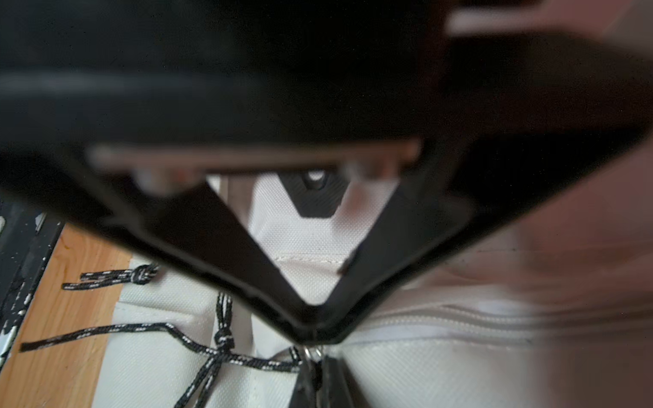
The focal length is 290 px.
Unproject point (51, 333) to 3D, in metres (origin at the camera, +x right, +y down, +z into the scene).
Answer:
(-0.172, 0.076, 0.173)

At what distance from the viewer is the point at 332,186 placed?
11.6cm

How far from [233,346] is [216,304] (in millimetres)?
20

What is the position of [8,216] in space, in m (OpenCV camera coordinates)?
(-0.251, 0.010, 0.220)

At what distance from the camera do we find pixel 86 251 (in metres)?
0.195

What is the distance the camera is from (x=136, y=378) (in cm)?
13.2

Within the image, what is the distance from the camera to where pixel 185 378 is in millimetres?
125

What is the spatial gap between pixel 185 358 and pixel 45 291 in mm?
136

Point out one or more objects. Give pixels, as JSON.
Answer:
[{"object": "cords", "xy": [119, 330]}]

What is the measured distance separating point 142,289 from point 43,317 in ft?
0.309

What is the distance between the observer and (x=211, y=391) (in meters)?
0.122

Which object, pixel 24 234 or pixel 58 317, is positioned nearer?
pixel 58 317

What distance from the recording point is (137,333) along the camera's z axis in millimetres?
139

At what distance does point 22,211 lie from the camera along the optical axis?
0.723 feet

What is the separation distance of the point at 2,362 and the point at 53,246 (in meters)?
0.071

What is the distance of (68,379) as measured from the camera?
0.159m

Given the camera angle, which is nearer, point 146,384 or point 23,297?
point 146,384

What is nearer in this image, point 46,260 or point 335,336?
point 335,336
